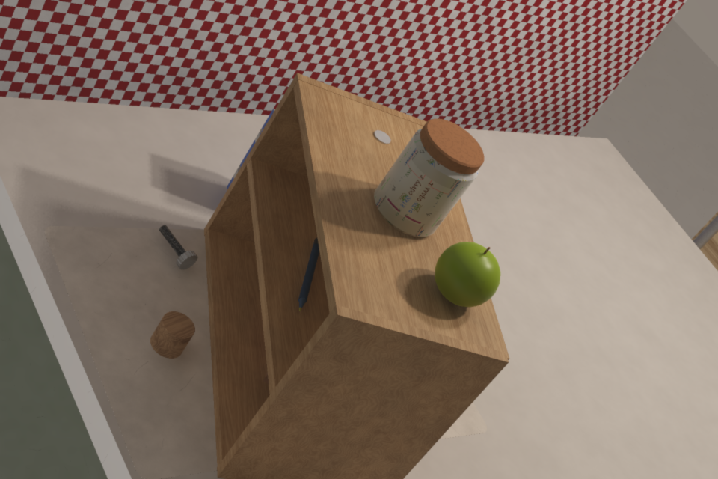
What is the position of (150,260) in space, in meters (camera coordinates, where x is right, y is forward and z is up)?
(-0.276, 1.476, -0.028)

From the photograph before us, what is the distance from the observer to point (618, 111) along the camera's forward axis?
4833mm

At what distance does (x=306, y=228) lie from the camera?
1434mm

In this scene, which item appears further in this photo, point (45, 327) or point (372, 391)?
point (372, 391)

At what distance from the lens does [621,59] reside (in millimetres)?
2437

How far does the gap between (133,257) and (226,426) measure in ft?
0.922

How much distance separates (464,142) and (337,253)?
198 millimetres

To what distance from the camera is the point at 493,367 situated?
1.208m

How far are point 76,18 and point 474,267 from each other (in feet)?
2.514

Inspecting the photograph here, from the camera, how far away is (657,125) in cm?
494.2

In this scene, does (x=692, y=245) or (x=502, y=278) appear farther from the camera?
(x=692, y=245)

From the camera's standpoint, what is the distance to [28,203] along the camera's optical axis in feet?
4.708

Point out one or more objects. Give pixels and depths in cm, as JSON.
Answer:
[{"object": "jar", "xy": [428, 177], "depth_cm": 122.8}, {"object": "bolt", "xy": [183, 255], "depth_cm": 147.8}]

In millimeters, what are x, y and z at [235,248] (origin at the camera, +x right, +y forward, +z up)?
(-174, 1560, -12)

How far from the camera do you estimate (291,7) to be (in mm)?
1813

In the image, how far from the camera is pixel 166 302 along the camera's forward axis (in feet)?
4.708

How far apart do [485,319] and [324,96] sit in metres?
0.370
